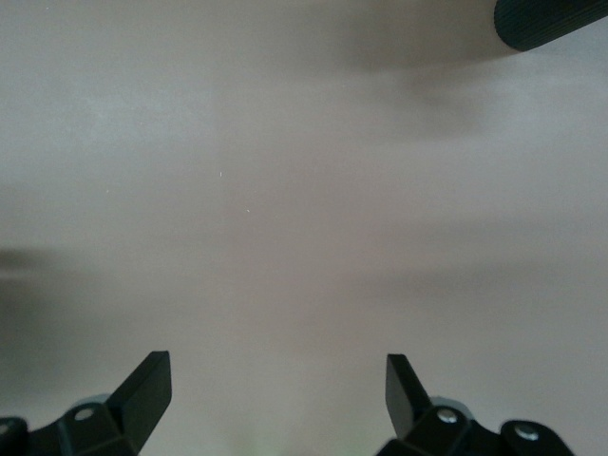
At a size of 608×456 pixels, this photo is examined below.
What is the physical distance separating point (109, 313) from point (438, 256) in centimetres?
53.1

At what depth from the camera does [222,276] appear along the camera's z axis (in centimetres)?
57.7

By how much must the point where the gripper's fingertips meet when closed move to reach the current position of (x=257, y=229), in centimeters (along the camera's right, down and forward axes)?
(-6.3, -6.0, 39.9)

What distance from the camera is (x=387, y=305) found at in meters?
0.591

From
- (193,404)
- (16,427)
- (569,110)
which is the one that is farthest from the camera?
(193,404)

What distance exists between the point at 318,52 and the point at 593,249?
20.63 inches

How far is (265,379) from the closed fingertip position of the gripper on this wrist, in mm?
493

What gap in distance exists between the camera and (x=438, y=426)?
101 mm

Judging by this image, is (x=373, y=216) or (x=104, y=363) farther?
(x=104, y=363)

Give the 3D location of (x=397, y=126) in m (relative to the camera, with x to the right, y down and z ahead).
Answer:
(0.133, -0.150, 0.535)

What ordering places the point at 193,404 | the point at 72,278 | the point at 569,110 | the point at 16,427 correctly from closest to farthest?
the point at 16,427 < the point at 569,110 < the point at 72,278 < the point at 193,404

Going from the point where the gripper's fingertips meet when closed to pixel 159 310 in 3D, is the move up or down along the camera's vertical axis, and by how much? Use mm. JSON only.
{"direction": "down", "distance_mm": 69}

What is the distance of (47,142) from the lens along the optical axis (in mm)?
531

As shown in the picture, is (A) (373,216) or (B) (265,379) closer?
(A) (373,216)

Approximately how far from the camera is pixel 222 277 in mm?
577

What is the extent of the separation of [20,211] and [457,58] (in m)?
0.683

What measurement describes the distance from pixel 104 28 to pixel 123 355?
49.7cm

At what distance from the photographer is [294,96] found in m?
0.524

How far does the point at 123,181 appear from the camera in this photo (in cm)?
54.4

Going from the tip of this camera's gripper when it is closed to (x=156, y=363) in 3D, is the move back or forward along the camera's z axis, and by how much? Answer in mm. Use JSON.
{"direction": "back", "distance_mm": 26}

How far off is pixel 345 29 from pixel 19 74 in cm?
46.1

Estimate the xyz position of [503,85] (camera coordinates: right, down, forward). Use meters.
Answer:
(0.285, -0.207, 0.526)

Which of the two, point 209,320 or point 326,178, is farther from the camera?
point 209,320

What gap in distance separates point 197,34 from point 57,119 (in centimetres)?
23.6

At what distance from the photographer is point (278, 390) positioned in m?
0.619

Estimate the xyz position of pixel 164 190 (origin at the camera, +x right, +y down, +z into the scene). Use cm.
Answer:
(-21.2, -5.8, 54.8)

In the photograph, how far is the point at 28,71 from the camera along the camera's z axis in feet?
1.678
